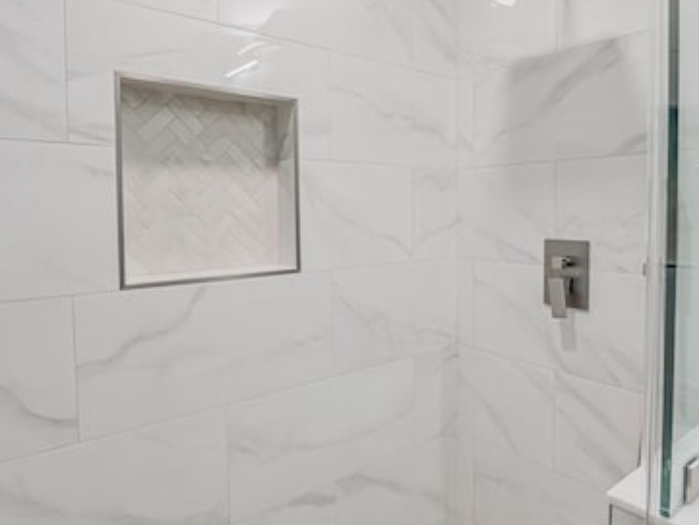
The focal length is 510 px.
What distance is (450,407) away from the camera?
1700mm

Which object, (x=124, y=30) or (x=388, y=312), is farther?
(x=388, y=312)

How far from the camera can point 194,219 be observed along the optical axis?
1277 mm

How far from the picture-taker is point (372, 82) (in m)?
1.42

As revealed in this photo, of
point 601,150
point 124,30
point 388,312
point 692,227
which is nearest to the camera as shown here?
point 692,227

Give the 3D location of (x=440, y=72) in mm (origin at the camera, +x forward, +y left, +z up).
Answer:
(1576, -296, 608)

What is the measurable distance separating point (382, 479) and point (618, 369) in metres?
0.75

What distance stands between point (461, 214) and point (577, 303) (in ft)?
1.61

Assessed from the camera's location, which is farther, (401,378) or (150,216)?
(401,378)

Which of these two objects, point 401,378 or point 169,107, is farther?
point 401,378

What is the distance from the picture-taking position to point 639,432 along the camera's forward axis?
47.7 inches

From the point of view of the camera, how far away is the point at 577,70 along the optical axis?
1281 mm

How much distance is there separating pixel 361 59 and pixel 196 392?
0.95 m

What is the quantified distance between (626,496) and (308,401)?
31.6 inches

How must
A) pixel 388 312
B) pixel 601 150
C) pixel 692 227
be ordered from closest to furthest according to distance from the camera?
pixel 692 227 < pixel 601 150 < pixel 388 312

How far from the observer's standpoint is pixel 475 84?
1.57 metres

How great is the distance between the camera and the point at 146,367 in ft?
3.68

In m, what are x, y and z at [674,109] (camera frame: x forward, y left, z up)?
(0.62, -0.43, 0.20)

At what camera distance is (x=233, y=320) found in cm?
123

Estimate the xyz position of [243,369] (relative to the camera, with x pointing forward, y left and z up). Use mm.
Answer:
(1251, 241, -246)

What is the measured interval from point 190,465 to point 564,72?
52.9 inches

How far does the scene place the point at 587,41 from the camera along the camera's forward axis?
1254mm

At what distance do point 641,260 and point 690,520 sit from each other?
2.22 ft
